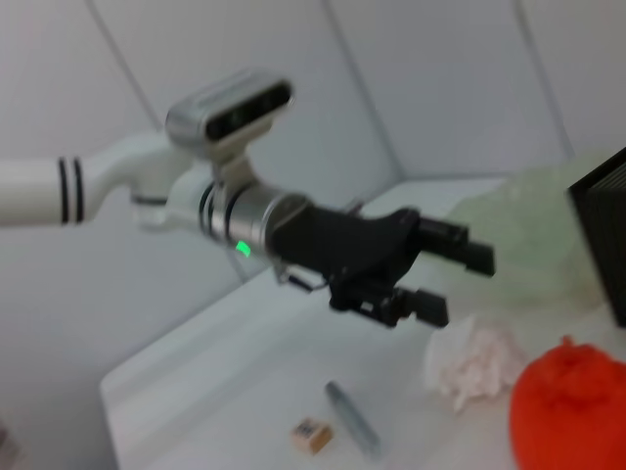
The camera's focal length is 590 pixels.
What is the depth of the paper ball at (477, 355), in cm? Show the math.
Real size: about 7.2 cm
Opposite edges: (430, 389), (510, 333)
Size in pixels = sqrt((510 - 430)^2 + (389 - 333)^2) = 98 px
Depth = focal length * real size / size in pixels = 590 * 7.2 / 98 = 43.3 cm
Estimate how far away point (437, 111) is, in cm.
88.5
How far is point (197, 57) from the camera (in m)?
0.914
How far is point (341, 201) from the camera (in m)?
1.042
